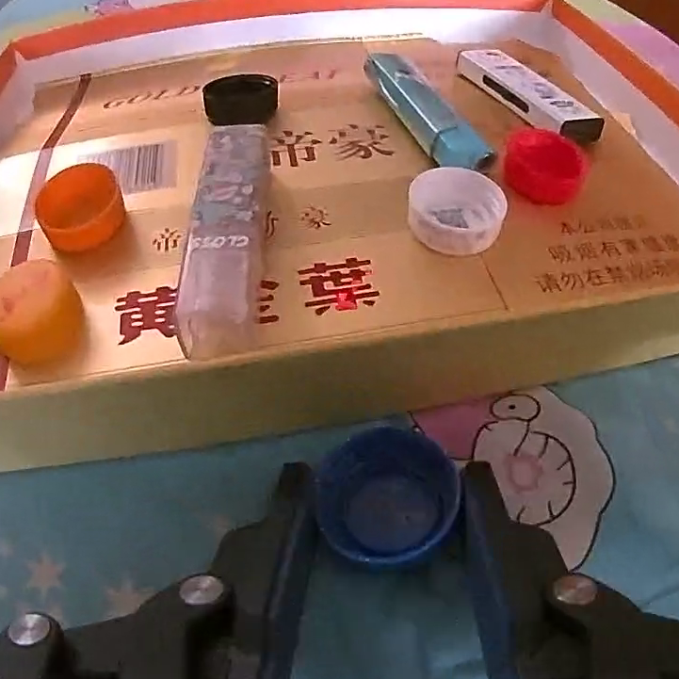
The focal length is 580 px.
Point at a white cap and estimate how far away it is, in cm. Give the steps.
Pixel: (458, 210)
Edge pixels: (407, 209), (506, 214)
Apparent span = √((506 - 407)² + (214 - 209)²) = 99 px
Real span ≈ 3.1 cm
Depth = focal length × real span / apparent span = 580 × 3.1 / 99 = 18.2 cm
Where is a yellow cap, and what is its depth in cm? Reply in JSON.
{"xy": [34, 314], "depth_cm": 13.8}
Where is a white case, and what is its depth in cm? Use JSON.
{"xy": [528, 94], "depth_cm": 22.4}
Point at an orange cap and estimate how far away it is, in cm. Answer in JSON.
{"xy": [81, 207], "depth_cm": 16.7}
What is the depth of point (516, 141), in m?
0.196
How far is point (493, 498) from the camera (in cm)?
10.6
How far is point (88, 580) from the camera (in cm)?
10.8
